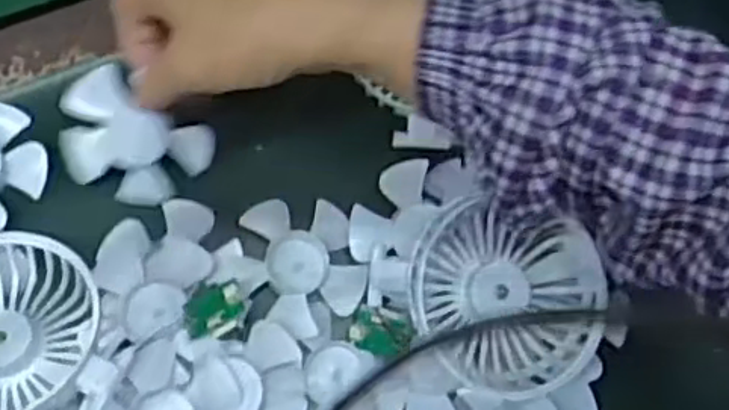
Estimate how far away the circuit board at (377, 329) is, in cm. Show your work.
Edge pixels: (352, 321), (411, 343)
Actual span ≈ 3.0 cm
Apparent span = √((411 − 352)² + (343 − 321)²) = 63 px
Focal length ≈ 870 px
Depth = focal length × actual span ÷ apparent span = 870 × 3.0 ÷ 63 = 41.4 cm
